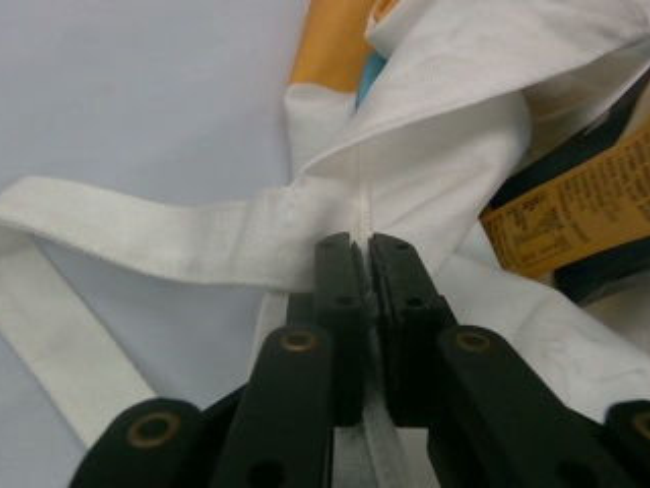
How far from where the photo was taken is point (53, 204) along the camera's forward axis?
13.3 cm

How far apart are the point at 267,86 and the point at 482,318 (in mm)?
140

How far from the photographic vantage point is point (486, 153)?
0.14 m

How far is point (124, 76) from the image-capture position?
0.606ft

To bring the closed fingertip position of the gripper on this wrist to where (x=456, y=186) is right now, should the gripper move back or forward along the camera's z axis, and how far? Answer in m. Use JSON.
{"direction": "forward", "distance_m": 0.021}

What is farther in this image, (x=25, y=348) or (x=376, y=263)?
(x=25, y=348)

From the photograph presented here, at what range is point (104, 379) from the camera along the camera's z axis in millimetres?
124

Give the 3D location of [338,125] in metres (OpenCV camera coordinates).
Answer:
(0.005, -0.047, 0.174)

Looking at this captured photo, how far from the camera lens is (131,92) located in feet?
0.60

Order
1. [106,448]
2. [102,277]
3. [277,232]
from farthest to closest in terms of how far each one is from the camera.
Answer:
[102,277], [277,232], [106,448]

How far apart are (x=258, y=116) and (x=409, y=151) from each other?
8.7 cm

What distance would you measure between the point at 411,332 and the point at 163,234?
0.10m

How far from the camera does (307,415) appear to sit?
0.06 meters

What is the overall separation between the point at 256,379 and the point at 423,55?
0.10 meters

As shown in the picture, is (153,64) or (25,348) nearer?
(25,348)

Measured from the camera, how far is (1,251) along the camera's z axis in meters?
0.13

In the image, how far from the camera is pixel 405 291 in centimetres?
8.2

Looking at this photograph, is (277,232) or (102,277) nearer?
(277,232)

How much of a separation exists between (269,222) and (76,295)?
6.8 cm

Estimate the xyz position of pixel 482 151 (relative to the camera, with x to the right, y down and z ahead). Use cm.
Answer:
(4.8, -2.8, 13.5)

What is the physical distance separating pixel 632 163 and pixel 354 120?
71 millimetres

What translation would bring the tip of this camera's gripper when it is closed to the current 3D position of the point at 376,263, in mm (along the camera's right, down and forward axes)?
(3, -3, -18)

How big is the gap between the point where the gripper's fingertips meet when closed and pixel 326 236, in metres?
0.01

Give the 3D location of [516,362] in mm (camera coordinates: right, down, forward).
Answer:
(28, 18, 66)

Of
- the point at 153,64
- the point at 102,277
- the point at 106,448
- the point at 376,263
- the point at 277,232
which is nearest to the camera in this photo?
the point at 106,448

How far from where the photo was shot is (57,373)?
0.398ft

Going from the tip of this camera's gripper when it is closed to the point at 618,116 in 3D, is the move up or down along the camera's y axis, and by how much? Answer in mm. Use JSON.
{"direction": "up", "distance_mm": 40}
